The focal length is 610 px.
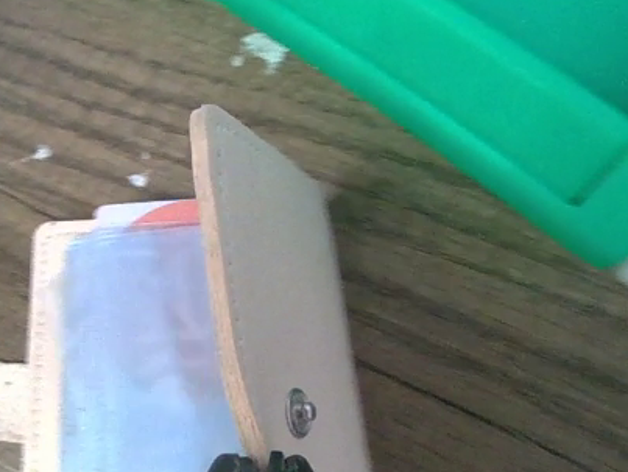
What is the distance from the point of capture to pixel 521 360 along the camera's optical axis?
163 millimetres

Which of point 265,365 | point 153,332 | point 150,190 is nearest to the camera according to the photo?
point 265,365

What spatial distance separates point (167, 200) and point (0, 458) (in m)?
0.086

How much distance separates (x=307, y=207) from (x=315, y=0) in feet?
0.162

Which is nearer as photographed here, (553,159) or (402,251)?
(553,159)

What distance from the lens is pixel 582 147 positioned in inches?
5.28

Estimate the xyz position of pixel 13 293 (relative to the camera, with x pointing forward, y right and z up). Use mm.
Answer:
(169, -88, -17)

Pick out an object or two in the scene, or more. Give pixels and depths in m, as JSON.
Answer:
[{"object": "pale blue sleeve panel", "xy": [131, 401], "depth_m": 0.152}, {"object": "green bin wall", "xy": [457, 28], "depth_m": 0.138}]

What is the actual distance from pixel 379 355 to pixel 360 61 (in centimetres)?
7.5

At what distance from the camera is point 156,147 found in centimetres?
18.2

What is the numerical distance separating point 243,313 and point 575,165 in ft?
0.261

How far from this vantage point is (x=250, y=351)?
101 mm

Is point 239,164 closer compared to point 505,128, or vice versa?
point 239,164

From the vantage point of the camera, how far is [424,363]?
0.163m

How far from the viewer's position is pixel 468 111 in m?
0.142

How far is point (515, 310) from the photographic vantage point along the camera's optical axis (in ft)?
0.546

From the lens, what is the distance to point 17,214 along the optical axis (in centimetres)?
17.7

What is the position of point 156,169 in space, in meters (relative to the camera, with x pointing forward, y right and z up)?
(0.180, -0.047, 0.020)
